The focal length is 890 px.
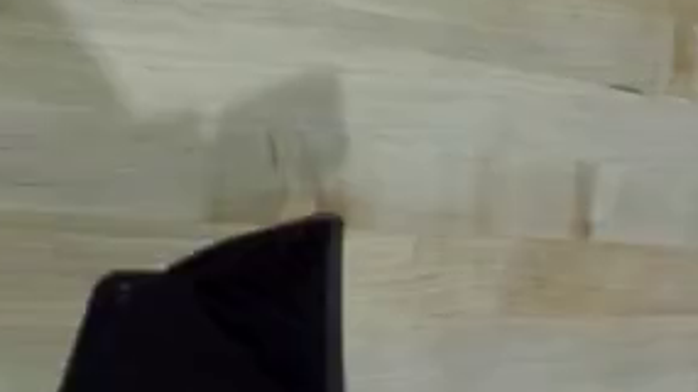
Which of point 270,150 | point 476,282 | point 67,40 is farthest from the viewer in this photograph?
point 476,282

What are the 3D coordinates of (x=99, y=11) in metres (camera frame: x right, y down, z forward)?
(-0.103, -0.077, 0.367)

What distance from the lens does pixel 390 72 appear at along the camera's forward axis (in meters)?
0.440

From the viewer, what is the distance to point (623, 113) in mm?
523

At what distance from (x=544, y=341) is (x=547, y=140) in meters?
0.117

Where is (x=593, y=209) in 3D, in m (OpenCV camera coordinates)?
(0.143, 0.008, 0.522)

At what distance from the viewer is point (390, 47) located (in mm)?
438

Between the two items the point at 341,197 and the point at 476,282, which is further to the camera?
the point at 476,282

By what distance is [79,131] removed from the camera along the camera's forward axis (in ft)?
1.218

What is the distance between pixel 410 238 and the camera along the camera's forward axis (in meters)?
0.462

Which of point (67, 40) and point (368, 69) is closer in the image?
point (67, 40)

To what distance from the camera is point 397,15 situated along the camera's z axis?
0.438 meters

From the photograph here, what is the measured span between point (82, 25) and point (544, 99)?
25.3 centimetres

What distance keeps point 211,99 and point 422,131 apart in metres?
0.115

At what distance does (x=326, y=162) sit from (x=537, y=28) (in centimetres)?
14.4

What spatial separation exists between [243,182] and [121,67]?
0.077 meters

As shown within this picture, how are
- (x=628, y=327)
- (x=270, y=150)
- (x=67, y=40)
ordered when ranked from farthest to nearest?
(x=628, y=327)
(x=270, y=150)
(x=67, y=40)

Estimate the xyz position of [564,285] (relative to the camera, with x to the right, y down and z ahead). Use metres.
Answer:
(0.125, 0.052, 0.520)

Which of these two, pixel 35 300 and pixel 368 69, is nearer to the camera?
pixel 35 300

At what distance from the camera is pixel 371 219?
17.64 inches

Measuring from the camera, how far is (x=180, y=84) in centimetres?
38.9

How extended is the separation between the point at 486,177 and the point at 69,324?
0.742ft

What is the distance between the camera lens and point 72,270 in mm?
378
